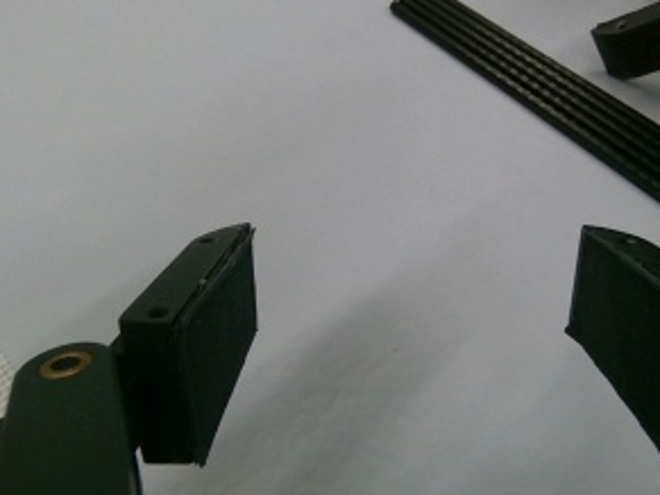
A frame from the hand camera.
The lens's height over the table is 13.2 centimeters.
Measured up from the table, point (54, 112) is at 0.0 centimeters.
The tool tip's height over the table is 3.0 centimeters.
